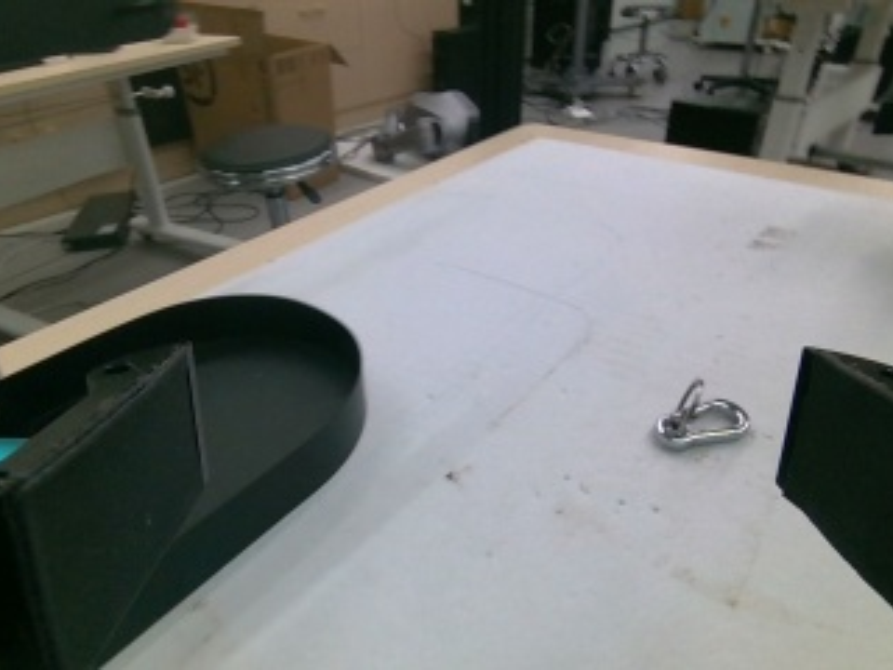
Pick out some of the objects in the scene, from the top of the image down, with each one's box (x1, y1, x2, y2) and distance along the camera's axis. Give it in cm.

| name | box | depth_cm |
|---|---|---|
| cardboard box | [181, 0, 343, 151] | 213.4 |
| office chair | [695, 0, 779, 98] | 340.1 |
| office chair | [611, 6, 667, 84] | 389.0 |
| black round stool | [198, 126, 335, 226] | 131.4 |
| silver metal carabiner | [656, 380, 751, 452] | 28.6 |

